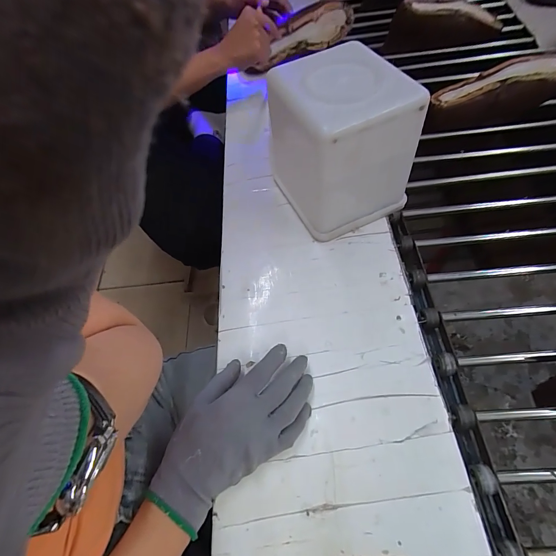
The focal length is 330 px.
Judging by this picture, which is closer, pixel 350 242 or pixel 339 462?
pixel 339 462

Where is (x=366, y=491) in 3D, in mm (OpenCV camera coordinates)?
(80, 192, 299)

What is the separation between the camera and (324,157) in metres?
0.350

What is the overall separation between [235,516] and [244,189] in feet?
1.373

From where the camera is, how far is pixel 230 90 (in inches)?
25.08

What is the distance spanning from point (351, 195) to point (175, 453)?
0.338 meters

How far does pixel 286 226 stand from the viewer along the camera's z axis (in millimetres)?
471

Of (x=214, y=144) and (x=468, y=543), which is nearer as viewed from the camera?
(x=468, y=543)

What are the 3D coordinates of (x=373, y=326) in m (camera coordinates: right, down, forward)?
(0.109, 0.056, 0.379)

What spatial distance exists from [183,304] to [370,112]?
1120 millimetres

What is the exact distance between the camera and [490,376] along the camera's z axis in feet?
1.721

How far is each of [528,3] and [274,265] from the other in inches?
41.50

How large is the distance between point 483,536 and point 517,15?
114.4cm

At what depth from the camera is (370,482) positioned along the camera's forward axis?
30.2cm

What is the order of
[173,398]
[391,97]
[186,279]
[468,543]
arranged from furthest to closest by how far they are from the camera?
[186,279]
[173,398]
[391,97]
[468,543]

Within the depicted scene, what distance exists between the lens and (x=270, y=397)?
12.21 inches

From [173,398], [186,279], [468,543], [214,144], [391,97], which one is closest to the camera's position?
[468,543]

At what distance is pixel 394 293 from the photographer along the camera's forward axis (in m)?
0.397

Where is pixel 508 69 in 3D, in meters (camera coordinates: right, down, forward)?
(0.396, -0.358, 0.569)

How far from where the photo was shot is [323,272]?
421 mm

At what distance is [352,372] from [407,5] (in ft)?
2.684

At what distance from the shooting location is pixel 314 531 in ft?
0.941

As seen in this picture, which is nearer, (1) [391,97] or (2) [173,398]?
(1) [391,97]
